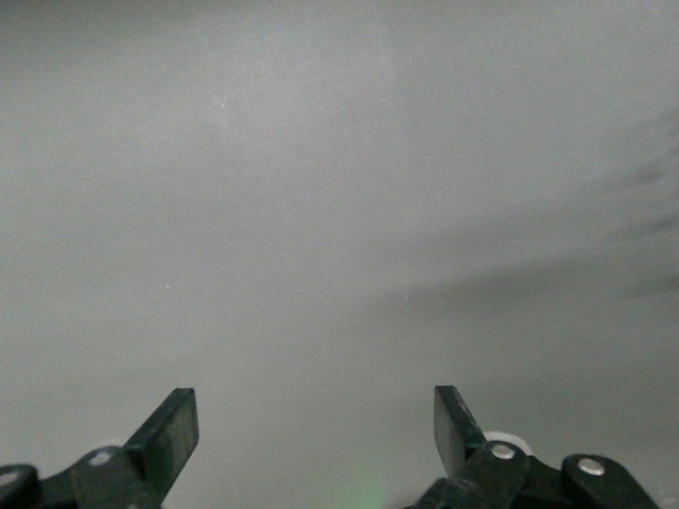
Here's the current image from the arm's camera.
- What depth does the camera see pixel 52,77 at?
- 50.1 cm
- Can you tell how far pixel 638,169 is from the camera?
- 48.5 cm
- Work out how far pixel 595,16 is from the camera's viewpoint.
- 44.7 cm
